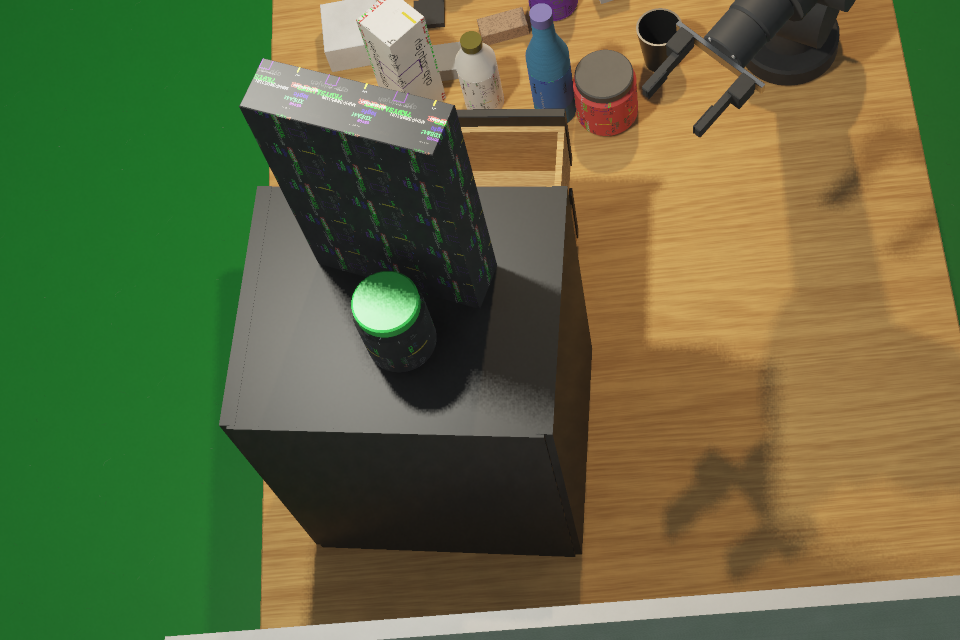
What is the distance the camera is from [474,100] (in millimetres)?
2093

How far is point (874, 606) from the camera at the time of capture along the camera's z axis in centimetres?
145.8

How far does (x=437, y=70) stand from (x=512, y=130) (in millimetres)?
313

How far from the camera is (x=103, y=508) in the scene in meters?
2.624

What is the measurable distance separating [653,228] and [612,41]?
0.320 m

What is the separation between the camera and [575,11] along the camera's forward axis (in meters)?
2.189

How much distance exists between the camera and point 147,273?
2819 mm

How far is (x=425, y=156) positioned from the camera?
1249mm

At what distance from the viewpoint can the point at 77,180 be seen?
2.932 meters

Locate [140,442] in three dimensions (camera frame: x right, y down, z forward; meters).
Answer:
(-0.620, 0.224, 2.669)

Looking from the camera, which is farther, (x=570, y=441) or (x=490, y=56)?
(x=490, y=56)

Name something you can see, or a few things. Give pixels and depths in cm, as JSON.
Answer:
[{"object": "bottle", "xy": [478, 73], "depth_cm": 203.3}]

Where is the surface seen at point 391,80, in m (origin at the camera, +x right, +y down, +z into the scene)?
(-0.125, -0.338, 2.064)

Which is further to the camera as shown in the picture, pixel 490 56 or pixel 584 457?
pixel 490 56

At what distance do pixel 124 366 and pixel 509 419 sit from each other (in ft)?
4.776

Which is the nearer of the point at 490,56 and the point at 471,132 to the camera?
the point at 471,132

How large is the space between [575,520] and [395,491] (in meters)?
0.229

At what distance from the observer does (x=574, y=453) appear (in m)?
1.703
